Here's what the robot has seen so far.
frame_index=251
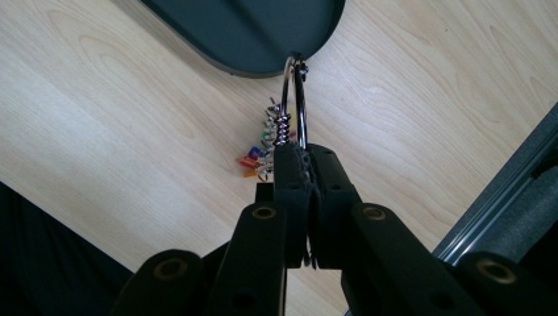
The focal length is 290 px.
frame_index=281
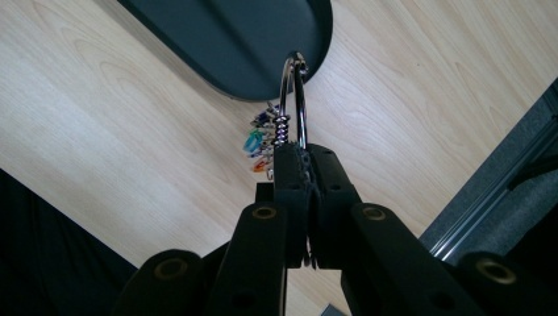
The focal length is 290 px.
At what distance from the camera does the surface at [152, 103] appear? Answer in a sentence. The surface at [152, 103] sits about 29.2cm away.
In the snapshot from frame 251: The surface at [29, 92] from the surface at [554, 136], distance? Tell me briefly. About 155.2cm.
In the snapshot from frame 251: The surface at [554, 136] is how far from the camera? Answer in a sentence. The depth is 110.8cm.
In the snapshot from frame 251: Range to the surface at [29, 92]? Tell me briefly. Roughly 24.1cm.
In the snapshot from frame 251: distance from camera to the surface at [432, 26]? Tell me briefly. Around 29.1cm.
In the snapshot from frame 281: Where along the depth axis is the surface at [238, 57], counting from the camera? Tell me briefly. Somewhere near 29.9cm.
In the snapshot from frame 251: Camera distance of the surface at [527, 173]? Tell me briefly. Around 110.8cm.
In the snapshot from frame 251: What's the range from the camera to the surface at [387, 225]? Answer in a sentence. It's 6.7cm away.
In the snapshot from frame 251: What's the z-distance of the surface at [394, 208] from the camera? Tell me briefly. Maybe 30.5cm.
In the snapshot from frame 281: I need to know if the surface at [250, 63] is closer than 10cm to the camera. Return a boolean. false
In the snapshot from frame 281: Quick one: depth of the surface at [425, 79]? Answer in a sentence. The depth is 34.5cm.
